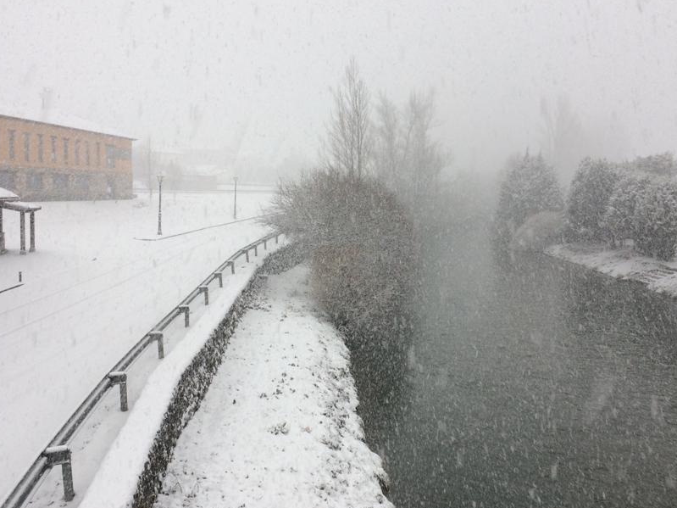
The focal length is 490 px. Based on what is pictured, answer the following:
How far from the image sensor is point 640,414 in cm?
1215

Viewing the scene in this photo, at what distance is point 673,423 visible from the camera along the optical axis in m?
11.8

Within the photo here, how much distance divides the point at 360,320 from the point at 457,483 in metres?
8.10

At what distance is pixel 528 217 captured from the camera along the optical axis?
43701 mm

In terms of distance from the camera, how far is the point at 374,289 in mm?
17545

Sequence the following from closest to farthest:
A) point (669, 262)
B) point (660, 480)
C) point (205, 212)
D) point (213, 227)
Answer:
point (660, 480)
point (669, 262)
point (213, 227)
point (205, 212)

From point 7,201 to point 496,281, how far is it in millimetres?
24310

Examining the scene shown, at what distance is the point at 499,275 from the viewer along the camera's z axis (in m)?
28.6

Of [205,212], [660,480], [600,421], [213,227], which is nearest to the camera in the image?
[660,480]

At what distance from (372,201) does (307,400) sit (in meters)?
10.8

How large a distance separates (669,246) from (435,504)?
2622 centimetres

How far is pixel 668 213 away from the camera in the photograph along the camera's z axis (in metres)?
27.9

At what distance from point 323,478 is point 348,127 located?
2644cm

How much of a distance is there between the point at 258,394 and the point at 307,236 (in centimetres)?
1012

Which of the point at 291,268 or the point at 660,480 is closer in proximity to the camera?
the point at 660,480

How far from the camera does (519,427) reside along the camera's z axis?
1146 cm

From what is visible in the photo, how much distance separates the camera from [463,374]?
47.2 feet

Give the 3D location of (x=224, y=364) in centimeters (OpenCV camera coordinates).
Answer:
(-279, 269, 1185)

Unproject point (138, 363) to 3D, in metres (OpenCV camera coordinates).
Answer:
(-4.12, 2.25, 9.99)

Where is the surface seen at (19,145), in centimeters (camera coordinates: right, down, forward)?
(-2314, -785, 3544)

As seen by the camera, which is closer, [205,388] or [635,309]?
[205,388]

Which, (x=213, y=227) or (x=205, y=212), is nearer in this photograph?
(x=213, y=227)

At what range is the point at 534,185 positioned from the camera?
1720 inches
